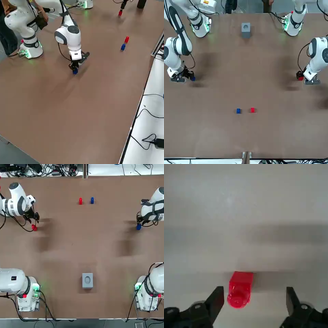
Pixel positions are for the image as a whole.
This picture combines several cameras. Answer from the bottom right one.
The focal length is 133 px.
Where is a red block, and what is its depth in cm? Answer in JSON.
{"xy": [240, 293], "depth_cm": 16.8}
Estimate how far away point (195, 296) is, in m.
0.225
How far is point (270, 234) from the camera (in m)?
0.200
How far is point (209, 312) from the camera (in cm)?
10.8
